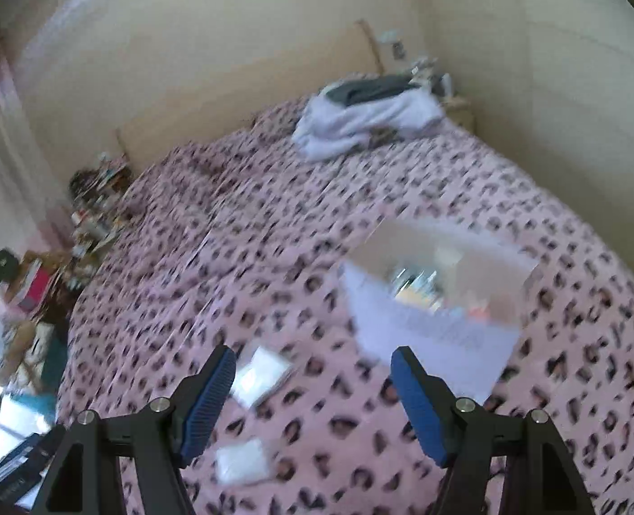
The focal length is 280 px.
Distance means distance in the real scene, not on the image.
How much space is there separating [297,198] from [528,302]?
2.017ft

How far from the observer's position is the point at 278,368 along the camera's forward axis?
0.392 m

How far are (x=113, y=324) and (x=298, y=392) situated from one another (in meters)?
0.626

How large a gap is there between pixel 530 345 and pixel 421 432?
14.24 inches

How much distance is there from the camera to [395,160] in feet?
2.469

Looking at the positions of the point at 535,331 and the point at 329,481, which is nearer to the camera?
the point at 329,481

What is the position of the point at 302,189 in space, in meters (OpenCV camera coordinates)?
(-0.041, -0.197, 0.782)

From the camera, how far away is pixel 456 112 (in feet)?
4.172

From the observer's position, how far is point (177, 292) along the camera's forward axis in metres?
0.635

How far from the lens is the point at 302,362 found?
16.10 inches

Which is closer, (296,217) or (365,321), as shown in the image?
(365,321)

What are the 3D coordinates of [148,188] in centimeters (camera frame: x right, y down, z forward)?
(-74.8, -32.0, 104.9)

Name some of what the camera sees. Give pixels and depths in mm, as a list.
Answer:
- white open box (439, 288): 332 mm

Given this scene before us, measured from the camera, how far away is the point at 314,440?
31.8 centimetres

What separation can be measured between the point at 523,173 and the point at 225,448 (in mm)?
932

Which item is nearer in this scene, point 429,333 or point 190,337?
point 429,333

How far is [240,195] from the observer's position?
82.9cm

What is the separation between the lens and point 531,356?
0.288 m
